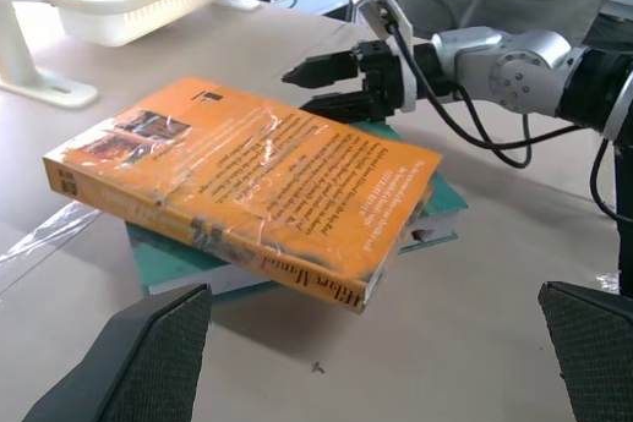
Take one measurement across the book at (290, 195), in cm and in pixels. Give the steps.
True span: about 22.4 cm
Edge pixels: (93, 127), (406, 235)
Span in pixels = sqrt((406 - 93)^2 + (235 - 127)^2) = 331 px
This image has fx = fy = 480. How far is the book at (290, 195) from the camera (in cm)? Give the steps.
Depth = focal length * true span / span in pixels = 480 * 22.4 / 331 = 32.5 cm
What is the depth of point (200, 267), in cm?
28.8
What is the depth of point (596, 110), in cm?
35.9
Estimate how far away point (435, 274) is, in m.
0.342
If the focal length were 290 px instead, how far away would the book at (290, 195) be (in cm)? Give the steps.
Depth = focal length * true span / span in pixels = 290 * 22.4 / 331 = 19.6 cm
